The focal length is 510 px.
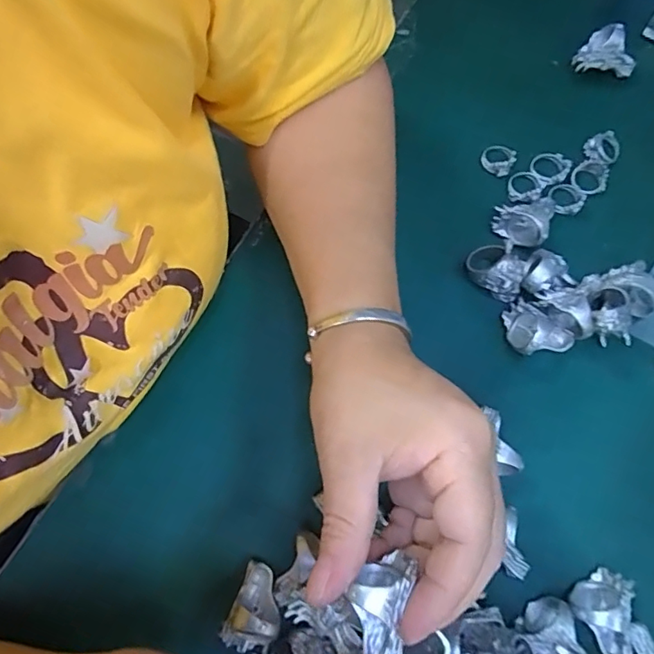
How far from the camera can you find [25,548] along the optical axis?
0.276 meters

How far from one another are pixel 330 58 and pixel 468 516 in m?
0.202

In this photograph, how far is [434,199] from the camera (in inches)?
13.79

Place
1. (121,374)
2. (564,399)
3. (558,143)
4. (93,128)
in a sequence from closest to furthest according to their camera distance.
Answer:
1. (93,128)
2. (121,374)
3. (564,399)
4. (558,143)

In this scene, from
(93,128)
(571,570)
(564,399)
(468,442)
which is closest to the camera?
(93,128)

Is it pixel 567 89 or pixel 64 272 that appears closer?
pixel 64 272

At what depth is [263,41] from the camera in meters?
0.195

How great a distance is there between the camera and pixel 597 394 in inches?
12.00

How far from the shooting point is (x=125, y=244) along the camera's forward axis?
0.202m

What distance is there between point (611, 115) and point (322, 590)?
0.353m

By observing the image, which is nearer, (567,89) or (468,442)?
(468,442)

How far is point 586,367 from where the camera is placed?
12.06 inches

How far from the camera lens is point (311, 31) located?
0.715 ft

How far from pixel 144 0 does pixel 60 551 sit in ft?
0.893

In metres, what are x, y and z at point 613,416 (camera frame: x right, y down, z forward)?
(0.168, 0.053, 0.303)

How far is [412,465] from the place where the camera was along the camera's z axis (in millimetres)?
189

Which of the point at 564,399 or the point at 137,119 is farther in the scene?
the point at 564,399

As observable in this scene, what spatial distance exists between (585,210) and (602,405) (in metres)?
0.126

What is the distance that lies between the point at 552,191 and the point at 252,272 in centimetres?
20.3

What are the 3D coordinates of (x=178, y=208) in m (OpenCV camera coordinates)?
(-0.063, -0.050, 0.213)

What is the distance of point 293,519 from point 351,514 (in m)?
0.098

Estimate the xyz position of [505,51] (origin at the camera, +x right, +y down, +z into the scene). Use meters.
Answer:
(0.134, -0.207, 0.380)

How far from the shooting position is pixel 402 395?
7.73 inches
